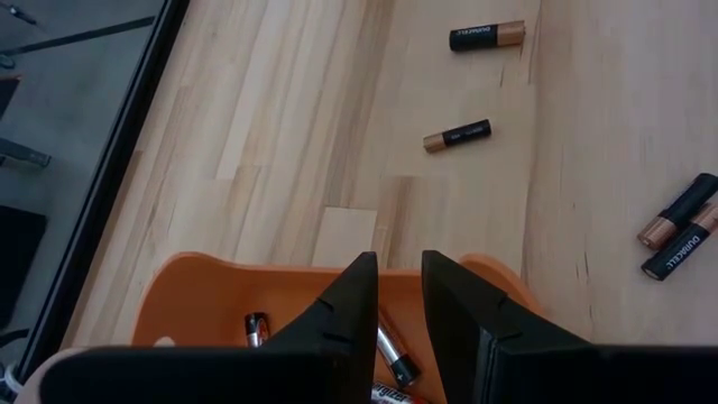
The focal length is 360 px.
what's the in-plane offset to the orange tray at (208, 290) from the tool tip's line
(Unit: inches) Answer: 4 inches left and 3 inches down to line up with the orange tray.
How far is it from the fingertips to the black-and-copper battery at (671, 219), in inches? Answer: Estimated at 6 inches.
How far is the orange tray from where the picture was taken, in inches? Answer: Close to 9 inches.
